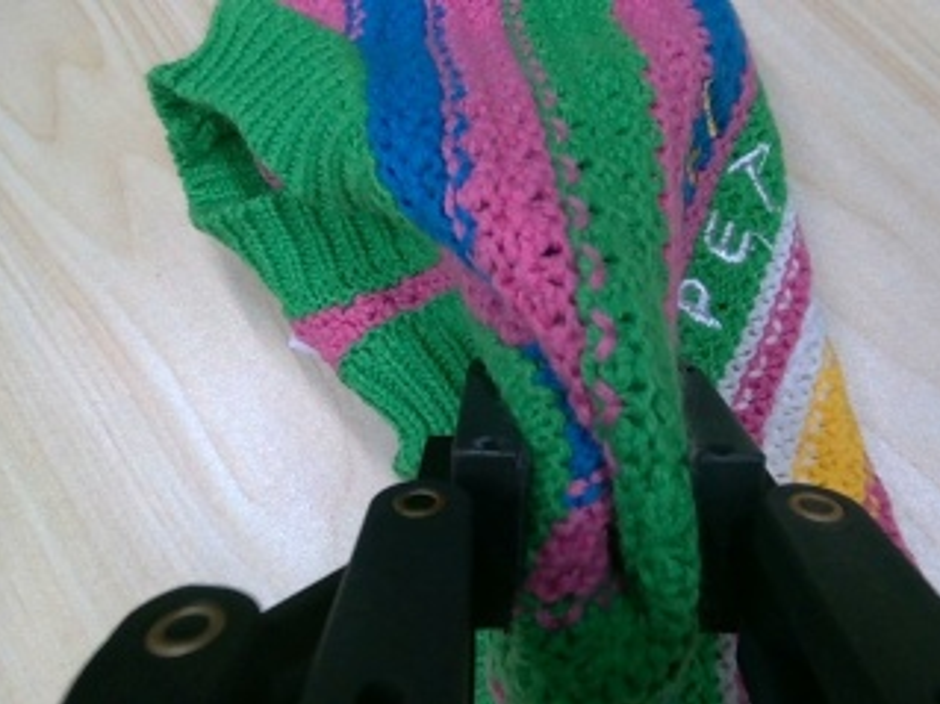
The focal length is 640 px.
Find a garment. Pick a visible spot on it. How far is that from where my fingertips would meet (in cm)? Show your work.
Where the fingertips would meet: at (565, 390), depth ≈ 11.2 cm
Garment: at (481, 169), depth ≈ 8.1 cm
Forward = object depth − fingertip depth = 8.1 − 11.2 = -3.1 cm
Right of the fingertips ≈ -1.3 cm
Down from the fingertips ≈ -3.0 cm
Total distance = √(forward² + right² + down²) = √((-3.1)² + (-1.3)² + (-3.0)²) = 4.5 cm
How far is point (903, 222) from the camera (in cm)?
13.7
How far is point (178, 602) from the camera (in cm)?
5.9
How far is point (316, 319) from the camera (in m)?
0.113
